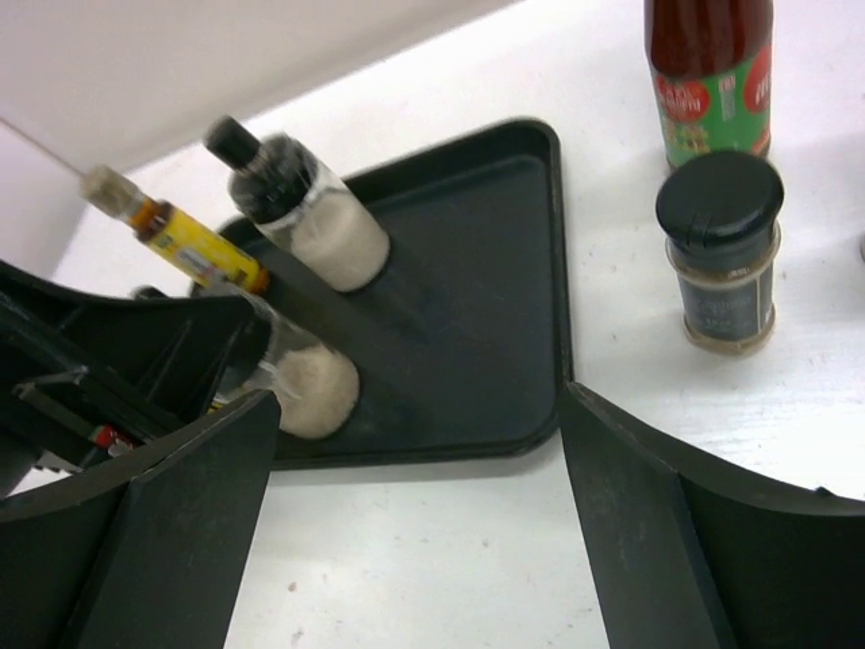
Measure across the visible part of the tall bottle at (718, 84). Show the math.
True size ≈ 5.4 cm
Edge pixels: (653, 84), (771, 84)
Size in the image = 771 - 653 = 118 px
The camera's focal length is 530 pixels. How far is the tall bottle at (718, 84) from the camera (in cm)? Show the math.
Depth = focal length * true size / size in the image = 530 * 5.4 / 118 = 24.3 cm
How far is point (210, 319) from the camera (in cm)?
24.2
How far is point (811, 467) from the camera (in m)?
0.226
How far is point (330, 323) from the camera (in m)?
0.407
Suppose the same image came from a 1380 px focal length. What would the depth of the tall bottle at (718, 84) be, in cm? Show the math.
Depth = focal length * true size / size in the image = 1380 * 5.4 / 118 = 63.2 cm
